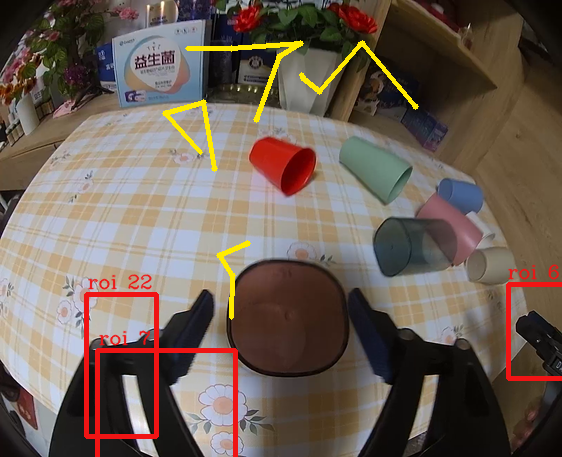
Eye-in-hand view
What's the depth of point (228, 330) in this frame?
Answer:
91 mm
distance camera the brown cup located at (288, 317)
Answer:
98 mm
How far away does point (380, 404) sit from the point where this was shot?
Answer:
142 mm
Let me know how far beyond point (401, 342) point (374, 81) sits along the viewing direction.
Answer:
444 mm
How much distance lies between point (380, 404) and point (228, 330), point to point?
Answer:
179 mm
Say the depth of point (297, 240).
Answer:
236 mm
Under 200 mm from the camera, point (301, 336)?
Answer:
yes
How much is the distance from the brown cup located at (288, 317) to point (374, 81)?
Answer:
726 mm
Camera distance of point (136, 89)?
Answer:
399 mm
